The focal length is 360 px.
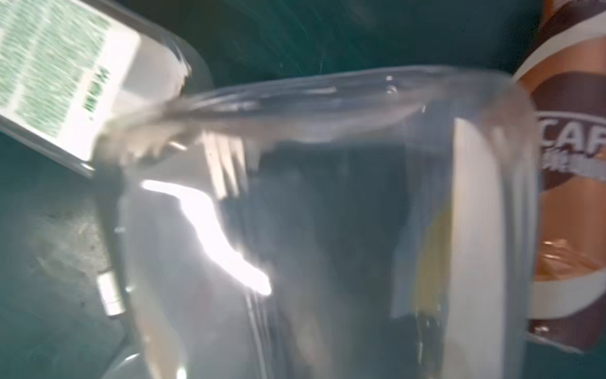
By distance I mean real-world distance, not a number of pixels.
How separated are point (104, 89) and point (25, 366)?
0.158m

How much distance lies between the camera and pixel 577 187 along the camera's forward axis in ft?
0.370

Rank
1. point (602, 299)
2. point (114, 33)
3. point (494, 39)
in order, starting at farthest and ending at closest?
point (494, 39), point (114, 33), point (602, 299)

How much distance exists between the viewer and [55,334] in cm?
20.4

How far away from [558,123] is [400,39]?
81 millimetres

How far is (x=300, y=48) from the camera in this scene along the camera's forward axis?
0.572 ft

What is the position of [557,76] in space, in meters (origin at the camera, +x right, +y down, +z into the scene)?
(0.095, -0.039, 0.124)

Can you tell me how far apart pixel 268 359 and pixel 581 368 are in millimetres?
175

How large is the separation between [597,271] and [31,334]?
0.264 m

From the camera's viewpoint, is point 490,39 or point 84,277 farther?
point 84,277

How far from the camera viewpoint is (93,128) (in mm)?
146

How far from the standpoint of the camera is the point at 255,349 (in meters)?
0.108

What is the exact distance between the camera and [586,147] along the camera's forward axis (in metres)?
0.113

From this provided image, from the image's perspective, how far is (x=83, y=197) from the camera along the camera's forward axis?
0.639 ft

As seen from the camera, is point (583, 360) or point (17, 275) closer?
point (583, 360)

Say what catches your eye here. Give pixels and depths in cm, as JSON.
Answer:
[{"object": "brown coffee bottle", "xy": [586, 135], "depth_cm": 11.4}]

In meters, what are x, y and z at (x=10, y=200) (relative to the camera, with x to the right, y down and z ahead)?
(-0.150, 0.005, 0.199)

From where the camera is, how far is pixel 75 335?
0.203 metres
